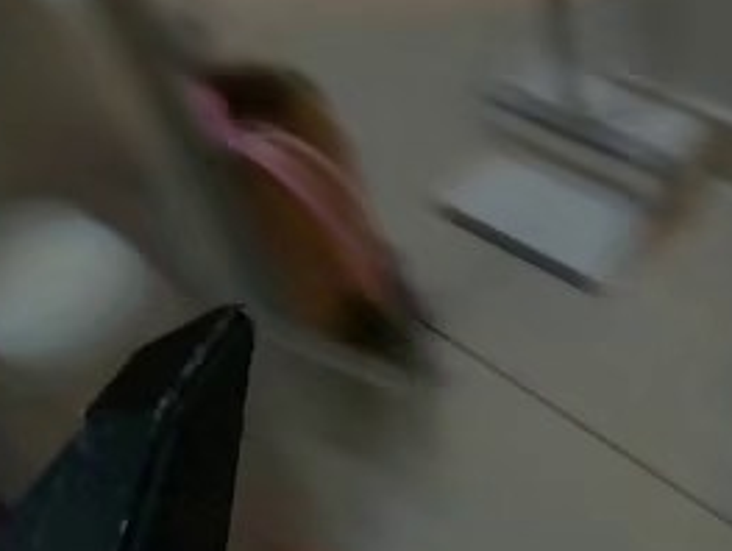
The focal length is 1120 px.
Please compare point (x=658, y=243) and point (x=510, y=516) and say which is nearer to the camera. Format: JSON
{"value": "point (x=510, y=516)"}

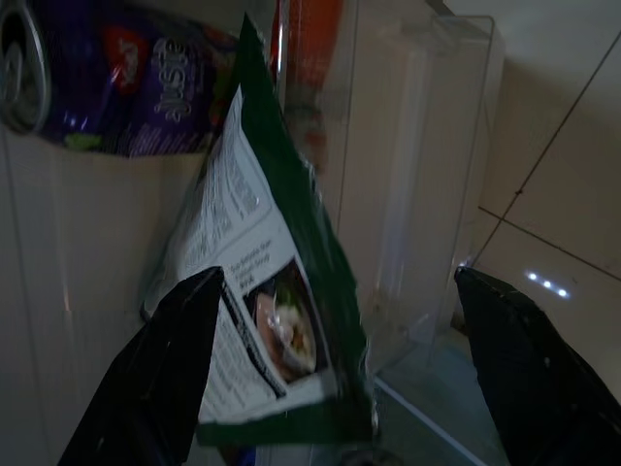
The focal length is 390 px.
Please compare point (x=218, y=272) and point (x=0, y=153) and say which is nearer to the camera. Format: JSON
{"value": "point (x=218, y=272)"}

